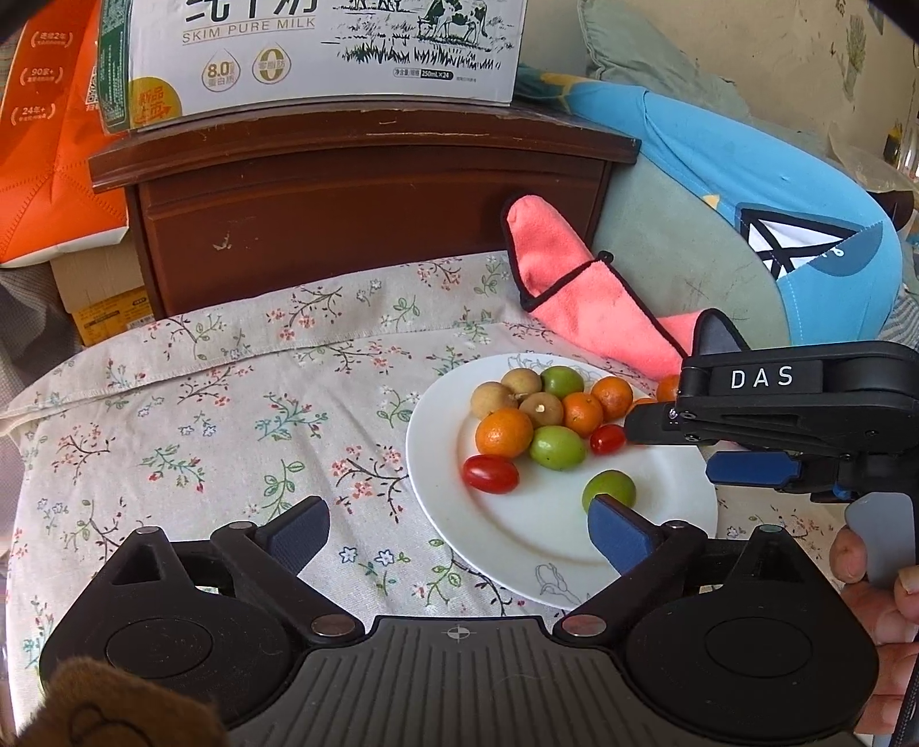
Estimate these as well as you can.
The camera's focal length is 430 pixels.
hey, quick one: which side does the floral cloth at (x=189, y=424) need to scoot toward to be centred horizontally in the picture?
right
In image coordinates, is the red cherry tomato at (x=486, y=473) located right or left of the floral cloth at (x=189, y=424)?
right
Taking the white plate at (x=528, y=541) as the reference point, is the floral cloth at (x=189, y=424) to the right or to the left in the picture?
left
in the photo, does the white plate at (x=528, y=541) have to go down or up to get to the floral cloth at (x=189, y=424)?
up
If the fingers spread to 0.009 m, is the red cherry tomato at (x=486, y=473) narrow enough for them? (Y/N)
N
